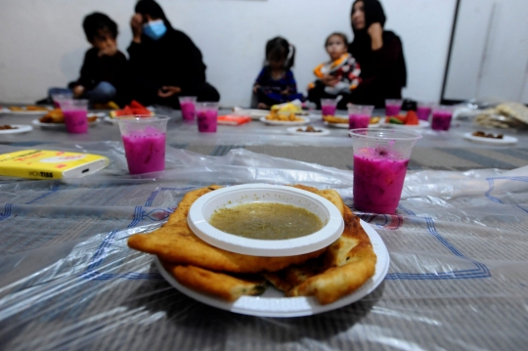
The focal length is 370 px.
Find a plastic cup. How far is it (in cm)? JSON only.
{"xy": [380, 167], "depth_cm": 51.8}
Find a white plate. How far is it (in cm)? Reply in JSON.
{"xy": [290, 304], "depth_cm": 29.2}
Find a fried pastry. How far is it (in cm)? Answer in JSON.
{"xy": [202, 251], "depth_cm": 31.9}
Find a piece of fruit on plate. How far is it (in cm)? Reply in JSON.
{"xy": [131, 110], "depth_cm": 125.8}
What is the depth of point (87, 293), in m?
0.339
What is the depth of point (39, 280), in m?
0.352
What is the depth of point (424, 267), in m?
0.394
